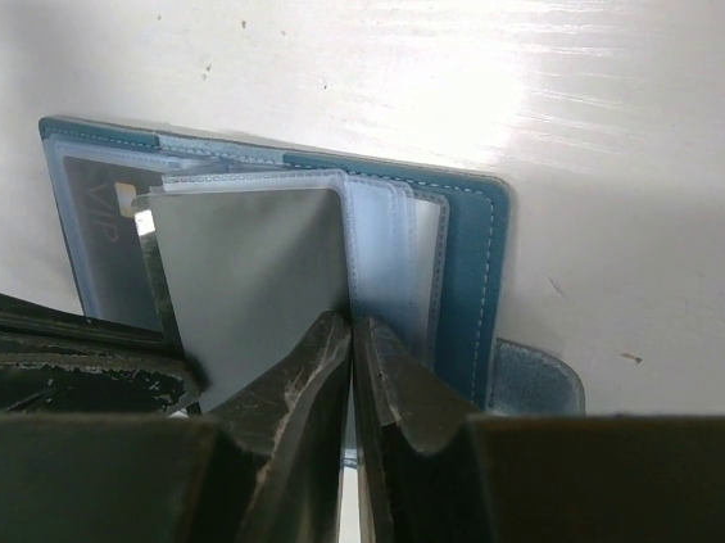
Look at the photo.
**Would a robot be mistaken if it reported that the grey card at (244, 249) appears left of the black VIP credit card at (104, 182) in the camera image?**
yes

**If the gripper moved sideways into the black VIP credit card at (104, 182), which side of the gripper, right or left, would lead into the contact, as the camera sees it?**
left

